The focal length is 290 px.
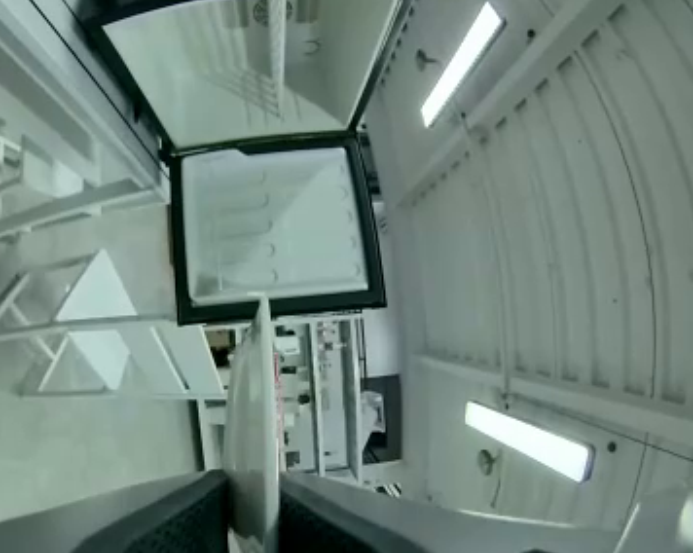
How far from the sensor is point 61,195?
59.9 cm

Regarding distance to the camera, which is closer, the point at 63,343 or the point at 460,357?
the point at 63,343

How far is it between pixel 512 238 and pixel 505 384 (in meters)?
1.10

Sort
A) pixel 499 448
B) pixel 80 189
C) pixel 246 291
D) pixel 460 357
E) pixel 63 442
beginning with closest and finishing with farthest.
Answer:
1. pixel 246 291
2. pixel 80 189
3. pixel 63 442
4. pixel 499 448
5. pixel 460 357

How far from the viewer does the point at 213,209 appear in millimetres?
615

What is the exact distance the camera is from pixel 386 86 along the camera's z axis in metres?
4.10

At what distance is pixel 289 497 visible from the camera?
0.249 ft

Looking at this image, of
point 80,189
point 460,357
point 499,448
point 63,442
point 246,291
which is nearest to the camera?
point 246,291

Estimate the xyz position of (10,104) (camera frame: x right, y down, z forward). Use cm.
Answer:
(-60.8, -39.4, 31.0)

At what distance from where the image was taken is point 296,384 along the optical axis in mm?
2977

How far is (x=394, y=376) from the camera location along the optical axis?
403.6cm

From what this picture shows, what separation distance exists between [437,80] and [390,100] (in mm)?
1180

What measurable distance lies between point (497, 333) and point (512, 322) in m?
0.24

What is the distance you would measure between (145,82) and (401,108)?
400.1 centimetres

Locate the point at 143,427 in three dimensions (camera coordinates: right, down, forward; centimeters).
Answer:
(-135.3, 104.1, 153.1)

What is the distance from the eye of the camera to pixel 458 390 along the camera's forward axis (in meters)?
3.04

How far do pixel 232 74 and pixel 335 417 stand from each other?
10.581ft

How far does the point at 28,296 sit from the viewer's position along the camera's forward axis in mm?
758

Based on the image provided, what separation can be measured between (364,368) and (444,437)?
133.2 centimetres

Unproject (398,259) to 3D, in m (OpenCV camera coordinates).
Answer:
(0.669, -0.217, 4.015)

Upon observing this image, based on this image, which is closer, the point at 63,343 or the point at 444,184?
the point at 63,343

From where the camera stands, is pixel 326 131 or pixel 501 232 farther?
pixel 501 232

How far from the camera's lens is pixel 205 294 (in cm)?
56.6
